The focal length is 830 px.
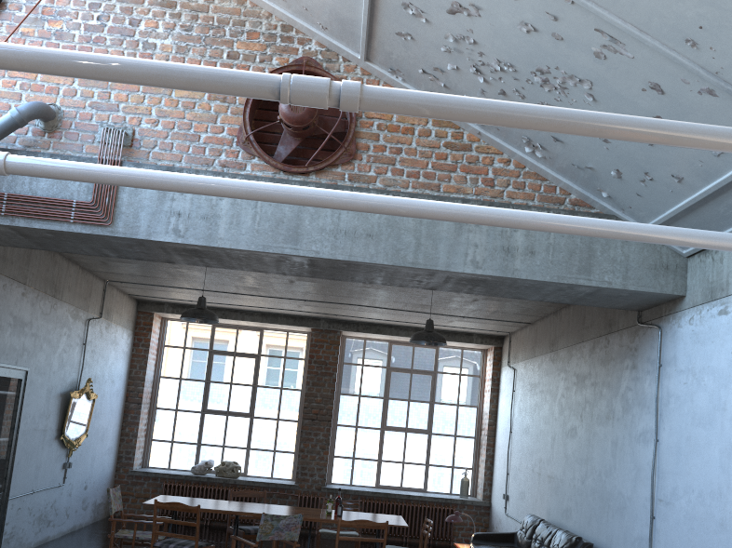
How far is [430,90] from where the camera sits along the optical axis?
23.8 feet

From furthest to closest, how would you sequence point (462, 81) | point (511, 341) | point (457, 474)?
point (457, 474) > point (511, 341) > point (462, 81)

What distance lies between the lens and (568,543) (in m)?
8.77

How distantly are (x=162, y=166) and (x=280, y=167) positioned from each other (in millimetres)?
1016

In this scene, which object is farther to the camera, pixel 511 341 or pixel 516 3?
pixel 511 341

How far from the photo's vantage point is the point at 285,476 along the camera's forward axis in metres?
15.7

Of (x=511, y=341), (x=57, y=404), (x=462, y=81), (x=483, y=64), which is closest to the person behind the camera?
(x=483, y=64)

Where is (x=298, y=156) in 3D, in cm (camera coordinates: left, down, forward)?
(62, -108, 772)

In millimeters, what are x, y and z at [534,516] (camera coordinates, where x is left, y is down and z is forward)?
(-2194, 3172, 10601)

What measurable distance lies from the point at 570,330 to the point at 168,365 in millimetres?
8349

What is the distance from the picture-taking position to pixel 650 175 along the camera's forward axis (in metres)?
6.37

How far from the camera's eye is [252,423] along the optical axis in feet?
51.9

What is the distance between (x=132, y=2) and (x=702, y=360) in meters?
5.90

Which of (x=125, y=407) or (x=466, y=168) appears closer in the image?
(x=466, y=168)

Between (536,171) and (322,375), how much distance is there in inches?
340

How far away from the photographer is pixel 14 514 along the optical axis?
10.3 metres

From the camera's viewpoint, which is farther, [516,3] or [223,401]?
[223,401]

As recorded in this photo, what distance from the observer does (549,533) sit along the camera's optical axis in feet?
31.4

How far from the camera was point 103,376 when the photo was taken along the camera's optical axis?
13.6 metres

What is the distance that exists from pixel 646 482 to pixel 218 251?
4.52 meters

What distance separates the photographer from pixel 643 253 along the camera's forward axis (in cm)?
729

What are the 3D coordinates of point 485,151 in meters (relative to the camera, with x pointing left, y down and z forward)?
(-1.09, -1.11, 7.51)

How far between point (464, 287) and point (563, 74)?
2.65 meters
